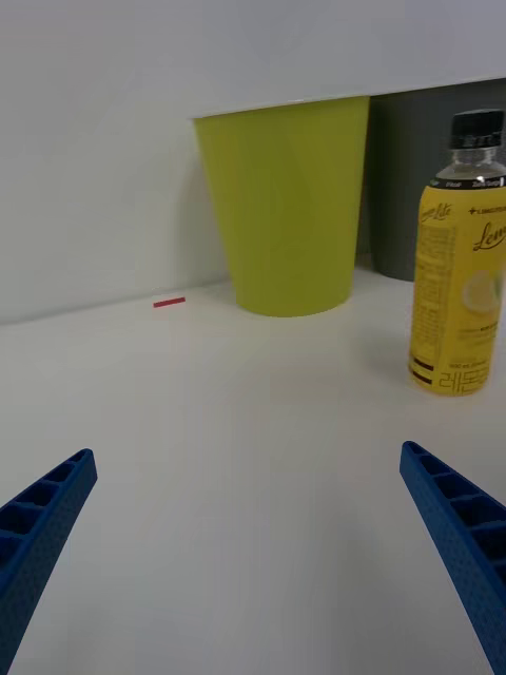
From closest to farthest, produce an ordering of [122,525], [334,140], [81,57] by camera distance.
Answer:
[122,525] → [334,140] → [81,57]

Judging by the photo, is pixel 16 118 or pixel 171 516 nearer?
pixel 171 516

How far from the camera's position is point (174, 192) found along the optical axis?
0.570 meters

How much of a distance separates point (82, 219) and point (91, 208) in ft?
0.065

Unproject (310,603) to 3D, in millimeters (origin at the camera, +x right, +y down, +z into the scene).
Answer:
(30, 134, 208)

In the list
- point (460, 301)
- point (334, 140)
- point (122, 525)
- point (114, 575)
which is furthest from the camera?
point (334, 140)

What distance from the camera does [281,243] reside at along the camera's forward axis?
457 mm

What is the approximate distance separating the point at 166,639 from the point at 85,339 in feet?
1.264

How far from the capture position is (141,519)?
0.873 ft

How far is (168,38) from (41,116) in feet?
0.590

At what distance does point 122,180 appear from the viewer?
21.60 inches

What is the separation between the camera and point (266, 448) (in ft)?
1.015

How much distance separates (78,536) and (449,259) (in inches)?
12.13

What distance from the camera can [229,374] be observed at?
1.333ft

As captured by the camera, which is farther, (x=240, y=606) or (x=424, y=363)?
(x=424, y=363)

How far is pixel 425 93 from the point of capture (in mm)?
433

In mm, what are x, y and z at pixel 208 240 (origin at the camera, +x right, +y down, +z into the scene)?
(-64, -145, 610)

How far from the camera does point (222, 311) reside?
21.26 inches

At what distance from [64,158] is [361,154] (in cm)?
36.5

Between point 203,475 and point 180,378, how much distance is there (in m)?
0.135

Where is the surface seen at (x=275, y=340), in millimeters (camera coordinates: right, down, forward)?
(26, 0, 457)

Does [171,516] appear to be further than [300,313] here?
No

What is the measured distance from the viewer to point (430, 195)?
28.6 centimetres
